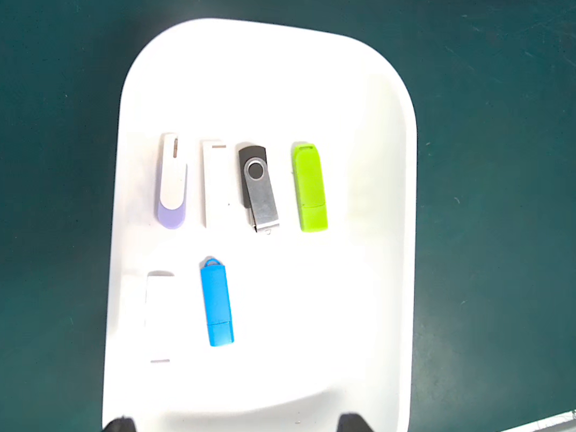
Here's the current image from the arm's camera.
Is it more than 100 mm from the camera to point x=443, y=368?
Yes
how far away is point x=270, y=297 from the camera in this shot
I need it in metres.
The depth is 0.256 m.
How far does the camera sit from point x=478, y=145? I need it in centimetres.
It's roughly 30.4 cm from the lens.
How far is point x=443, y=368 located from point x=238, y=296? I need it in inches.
About 6.6 in, straight-line.
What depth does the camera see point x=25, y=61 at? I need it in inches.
Point x=25, y=61 sits about 8.4 in away.
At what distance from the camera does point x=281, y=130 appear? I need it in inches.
Approximately 10.1 in.
